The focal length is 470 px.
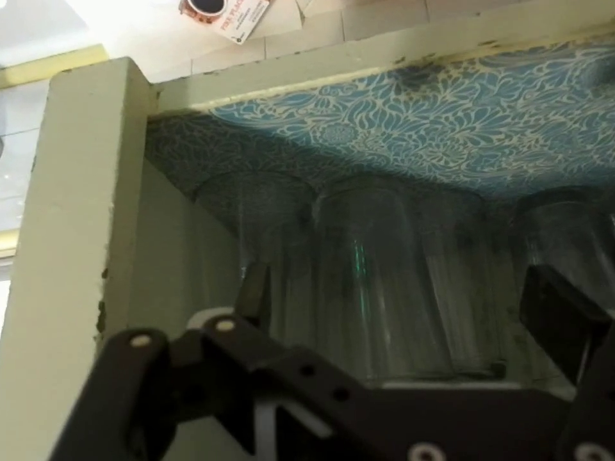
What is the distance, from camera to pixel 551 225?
37.7 cm

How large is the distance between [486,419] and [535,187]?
30.0 cm

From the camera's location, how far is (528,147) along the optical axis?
0.973ft

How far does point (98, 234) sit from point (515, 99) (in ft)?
0.715

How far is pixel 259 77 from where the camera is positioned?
0.787ft

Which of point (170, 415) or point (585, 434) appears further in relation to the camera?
point (170, 415)

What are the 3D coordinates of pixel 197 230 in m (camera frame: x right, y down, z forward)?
(-0.078, 0.000, 0.335)

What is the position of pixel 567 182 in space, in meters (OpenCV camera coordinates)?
(0.191, -0.035, 0.345)

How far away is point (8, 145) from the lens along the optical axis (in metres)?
0.705

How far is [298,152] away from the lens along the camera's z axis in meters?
0.287

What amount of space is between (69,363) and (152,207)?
0.400ft

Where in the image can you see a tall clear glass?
(380, 282)

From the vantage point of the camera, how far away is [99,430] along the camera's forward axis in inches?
3.26

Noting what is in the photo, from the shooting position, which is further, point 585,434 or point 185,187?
point 185,187

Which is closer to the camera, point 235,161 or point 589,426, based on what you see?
point 589,426

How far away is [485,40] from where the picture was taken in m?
0.218

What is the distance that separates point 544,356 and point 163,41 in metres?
0.601

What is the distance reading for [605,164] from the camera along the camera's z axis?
323 mm
